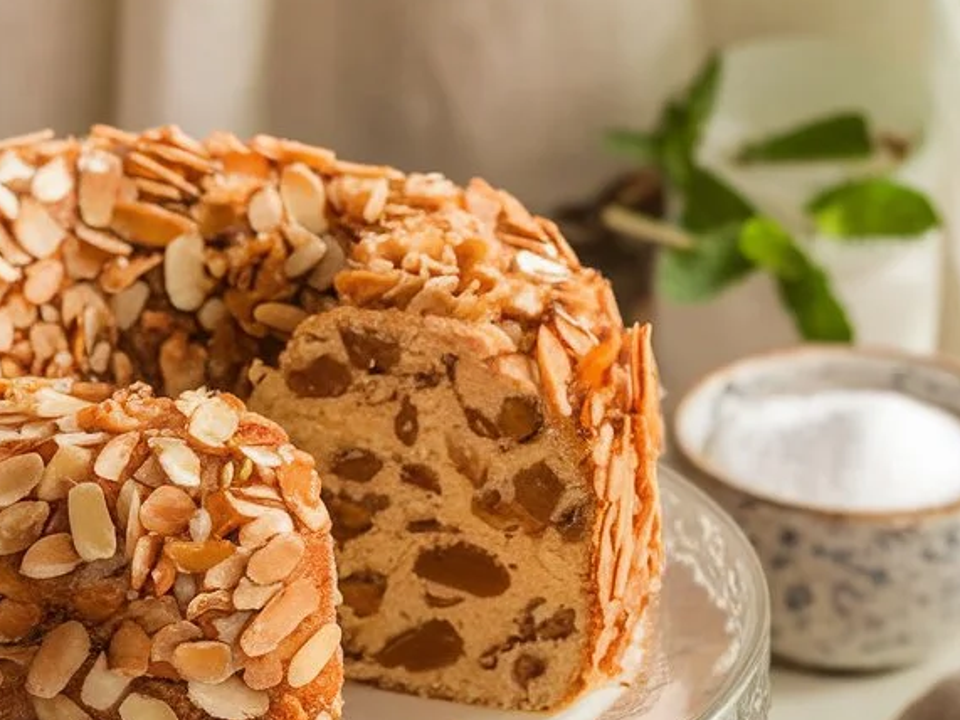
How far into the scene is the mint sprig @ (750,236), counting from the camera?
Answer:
119.4 cm
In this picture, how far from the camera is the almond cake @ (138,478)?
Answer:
86.3 cm
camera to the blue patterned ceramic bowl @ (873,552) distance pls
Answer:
112.3 cm
